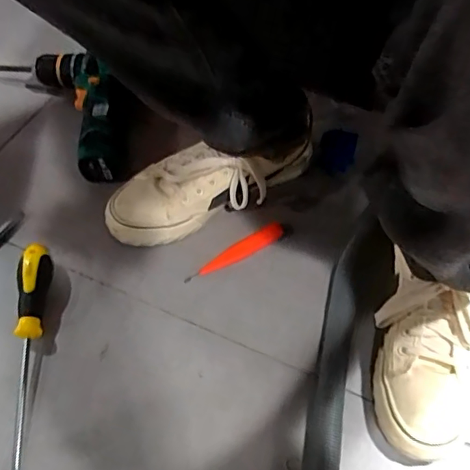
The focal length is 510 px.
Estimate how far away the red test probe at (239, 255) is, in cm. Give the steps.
Endpoints: (184, 281), (283, 225)
Actual size ≈ 12.9 cm
Apparent size = √((283 - 184)² + (281 - 225)²) = 114 px
Distance from the camera = focal length · actual size / apparent size = 510 · 12.9 / 114 = 57.7 cm
